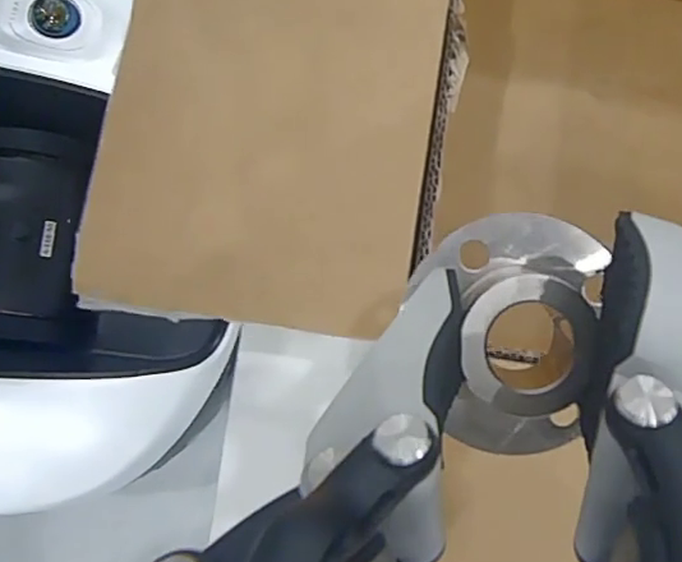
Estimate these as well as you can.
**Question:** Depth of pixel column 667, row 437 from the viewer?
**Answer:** 0.073 m

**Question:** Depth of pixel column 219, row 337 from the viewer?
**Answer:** 0.745 m

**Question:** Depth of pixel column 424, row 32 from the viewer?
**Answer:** 0.259 m

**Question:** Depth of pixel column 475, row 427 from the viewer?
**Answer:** 0.125 m

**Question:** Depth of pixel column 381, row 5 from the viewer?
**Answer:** 0.257 m

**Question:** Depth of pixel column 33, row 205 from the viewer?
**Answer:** 0.769 m

